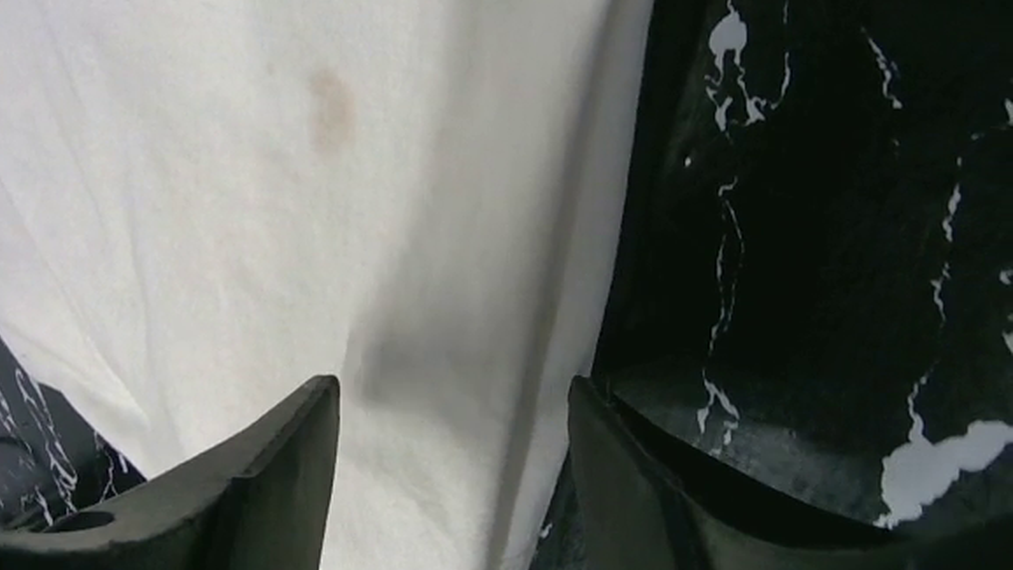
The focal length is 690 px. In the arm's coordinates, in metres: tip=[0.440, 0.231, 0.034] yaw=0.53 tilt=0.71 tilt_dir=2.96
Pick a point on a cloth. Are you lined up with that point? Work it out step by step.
Cloth: pixel (267, 132)
Spot straight below the gripper: (451, 391)
Error right in the image ≈ -0.039 m
Error up in the image ≈ 0.053 m
Image right, in the arm's axes = (cos(yaw), sin(yaw)) = (cos(0.53), sin(0.53)) = (0.863, 0.506)
Image up, in the arm's axes = (-sin(yaw), cos(yaw)) = (-0.506, 0.863)
Move = error right × image right + error up × image up = -0.039 × (0.863, 0.506) + 0.053 × (-0.506, 0.863) = (-0.060, 0.026) m
Target = tip + move = (0.440, 0.231) + (-0.060, 0.026) = (0.380, 0.257) m
Length of the move = √((-0.060)² + 0.026²) = 0.065 m
Lined up (within 0.02 m)? 0.065 ≥ 0.02, so no
